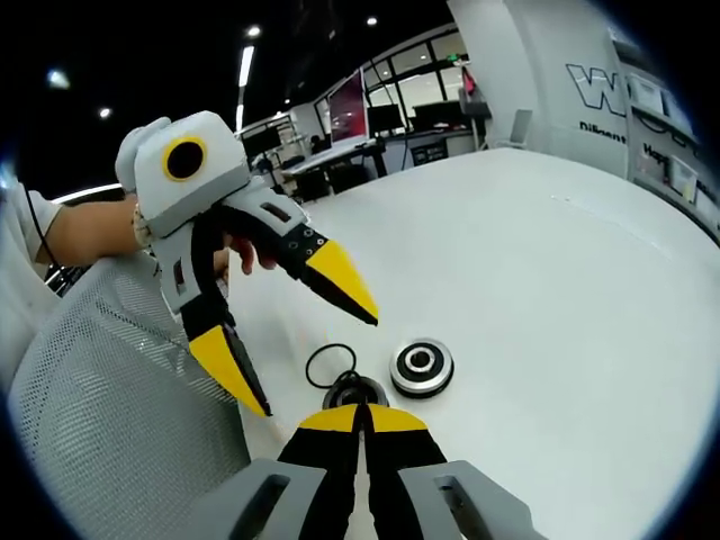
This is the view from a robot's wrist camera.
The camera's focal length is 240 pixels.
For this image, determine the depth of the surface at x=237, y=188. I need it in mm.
129
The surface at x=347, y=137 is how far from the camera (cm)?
65.9
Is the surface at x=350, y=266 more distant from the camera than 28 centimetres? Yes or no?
No
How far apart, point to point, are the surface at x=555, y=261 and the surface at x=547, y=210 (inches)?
6.1
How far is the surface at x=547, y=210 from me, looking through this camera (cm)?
28.9
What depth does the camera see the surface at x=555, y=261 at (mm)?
203
